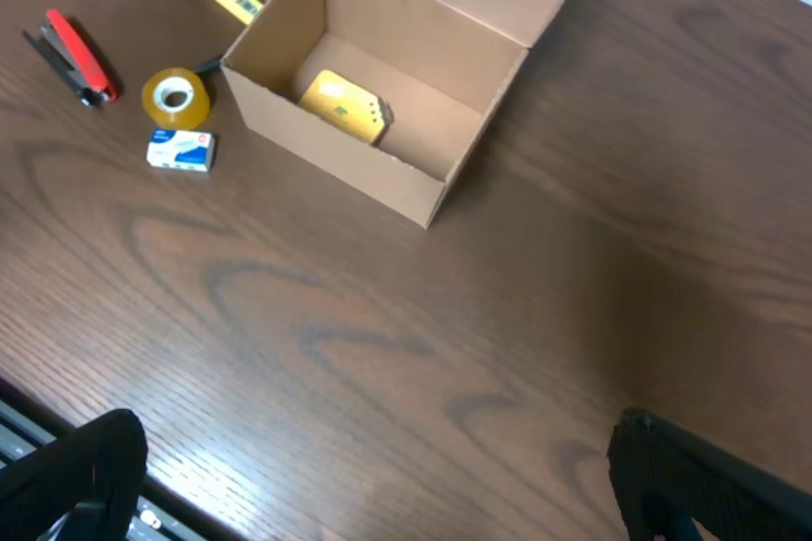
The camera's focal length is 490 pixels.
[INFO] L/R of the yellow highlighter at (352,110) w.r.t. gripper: Left
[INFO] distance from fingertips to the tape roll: 0.44 m
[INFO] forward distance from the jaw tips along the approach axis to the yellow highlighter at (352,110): 0.39 m
